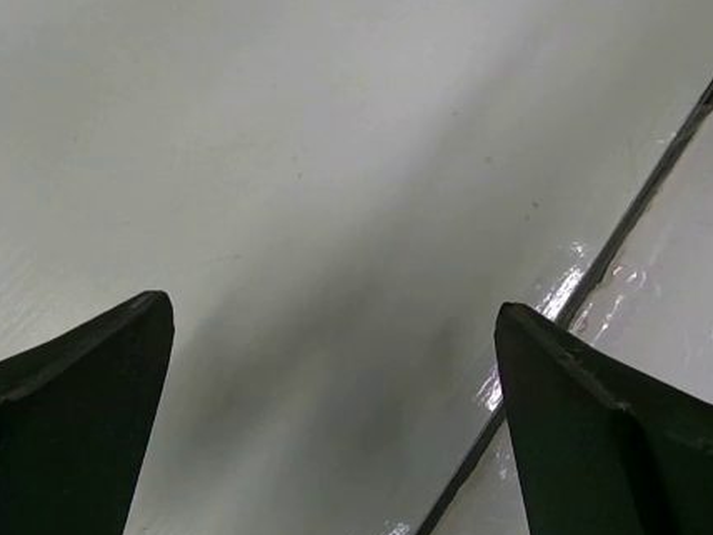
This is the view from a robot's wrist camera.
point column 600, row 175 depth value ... 27.5 cm
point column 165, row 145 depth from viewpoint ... 23.4 cm
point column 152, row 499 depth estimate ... 21.4 cm
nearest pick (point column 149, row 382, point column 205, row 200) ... point column 149, row 382
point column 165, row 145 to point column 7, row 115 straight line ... 5.4 cm
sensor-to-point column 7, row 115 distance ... 22.3 cm
